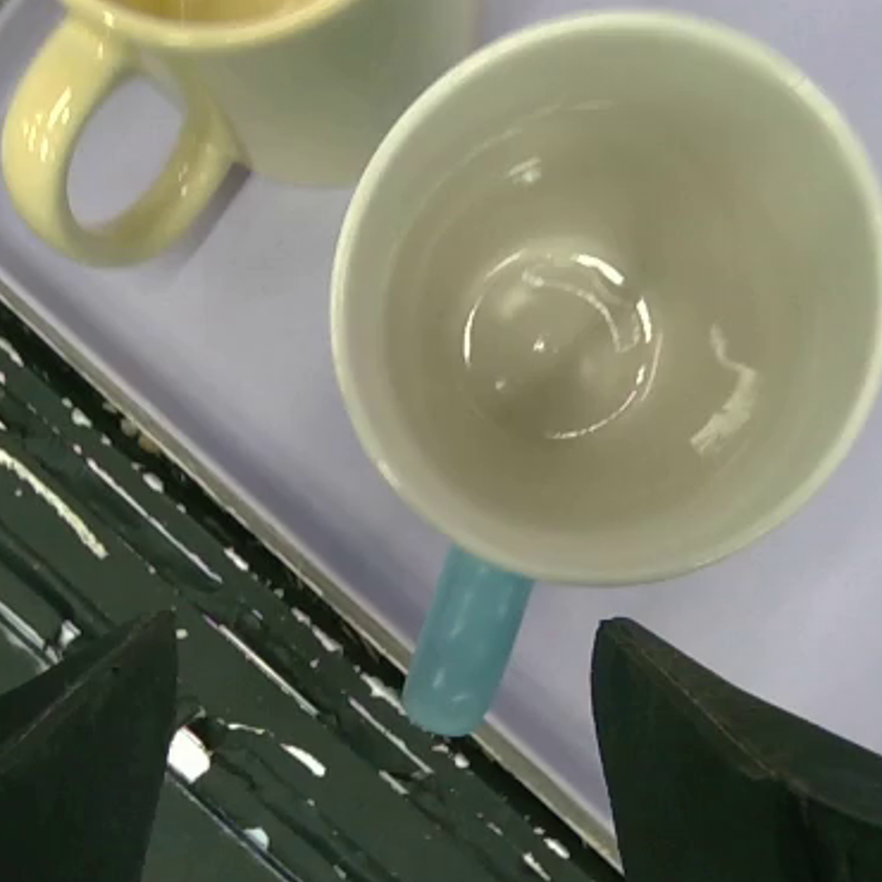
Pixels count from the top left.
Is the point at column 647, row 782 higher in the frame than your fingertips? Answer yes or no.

no

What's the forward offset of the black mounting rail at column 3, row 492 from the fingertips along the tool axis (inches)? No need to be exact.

approx. 4 in

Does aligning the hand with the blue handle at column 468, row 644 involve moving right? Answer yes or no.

yes

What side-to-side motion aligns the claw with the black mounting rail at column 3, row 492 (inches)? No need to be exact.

4 in left

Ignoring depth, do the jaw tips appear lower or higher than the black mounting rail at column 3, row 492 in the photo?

lower

